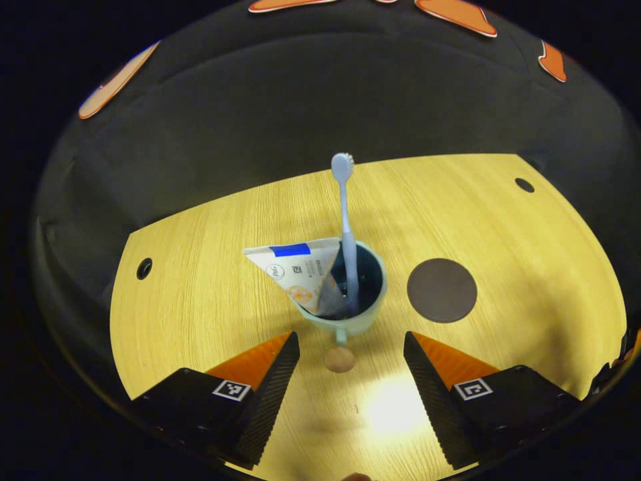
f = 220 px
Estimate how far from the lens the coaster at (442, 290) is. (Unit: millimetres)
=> 254 millimetres
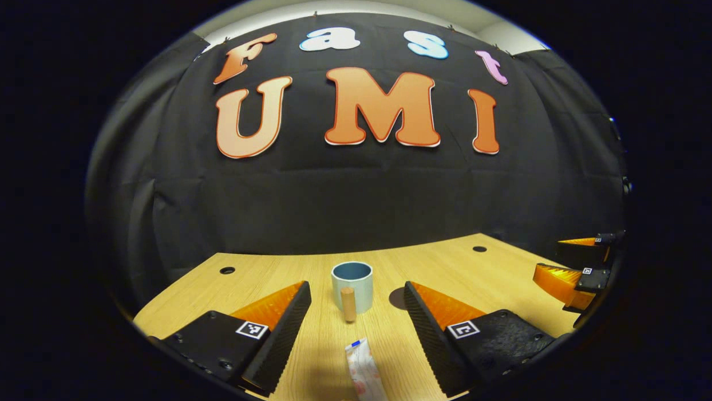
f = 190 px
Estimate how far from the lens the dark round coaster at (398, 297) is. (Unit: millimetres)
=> 334 millimetres
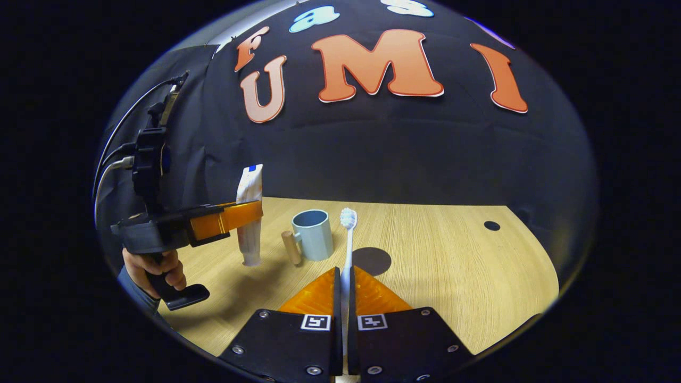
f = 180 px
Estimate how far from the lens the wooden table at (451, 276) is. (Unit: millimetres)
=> 222 millimetres
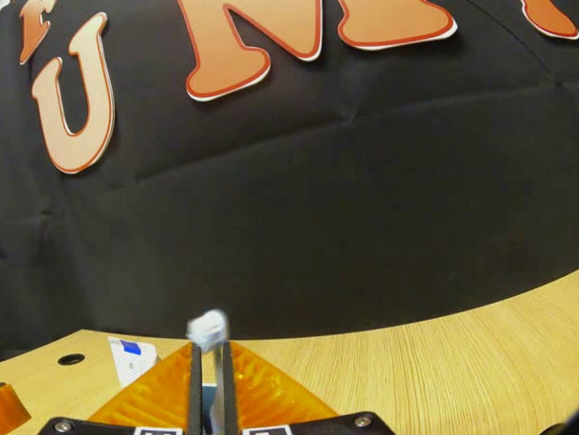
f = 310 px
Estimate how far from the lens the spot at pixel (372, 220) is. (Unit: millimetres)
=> 353 millimetres
